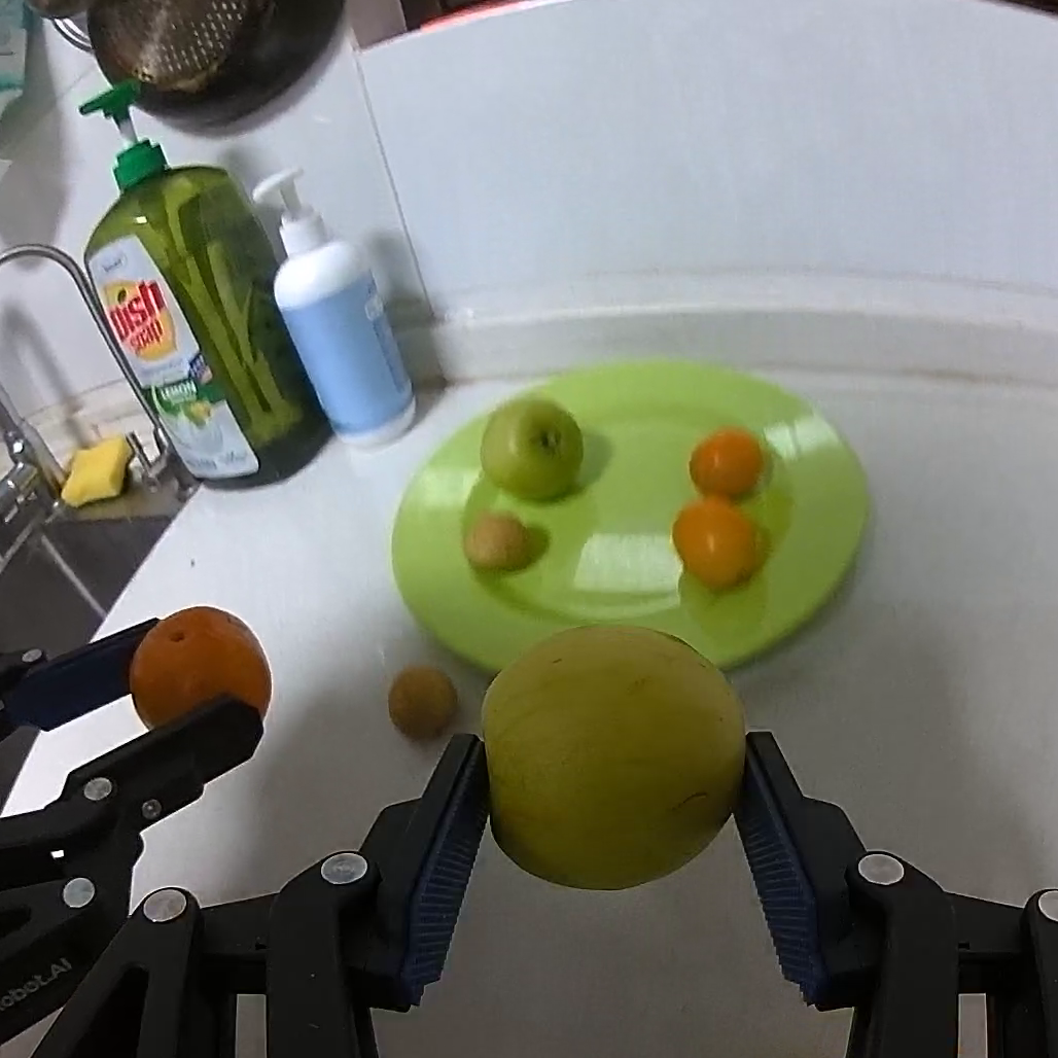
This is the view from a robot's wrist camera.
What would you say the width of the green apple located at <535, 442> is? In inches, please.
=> 1.9in
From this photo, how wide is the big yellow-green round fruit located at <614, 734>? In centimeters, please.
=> 4.4cm
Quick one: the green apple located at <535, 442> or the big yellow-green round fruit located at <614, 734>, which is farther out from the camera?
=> The green apple
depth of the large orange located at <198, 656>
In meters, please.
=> 0.133m
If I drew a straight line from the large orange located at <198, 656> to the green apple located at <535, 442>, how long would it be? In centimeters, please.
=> 18.8cm
